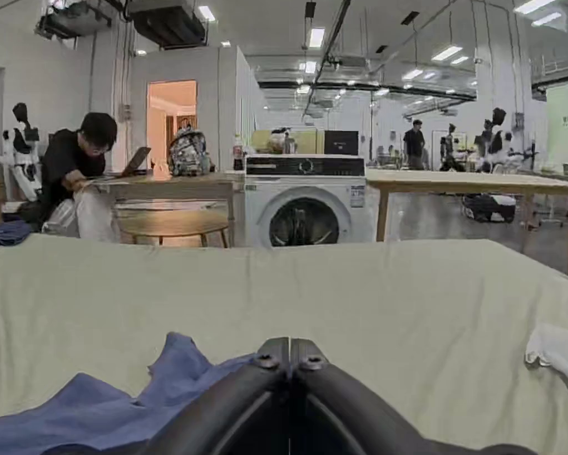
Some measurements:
Looking through the camera, the spot at pixel column 524, row 98 is about 507 cm away.
Relative to the camera, the spot at pixel column 515, row 358 sits at a depth of 39 cm.
Relative to the camera, the spot at pixel column 26, row 59 sits at a depth of 369 cm.
Comparing how far the spot at pixel column 125, row 103 and the spot at pixel column 52, row 153 are from the camera, the nearer is the spot at pixel column 52, row 153.
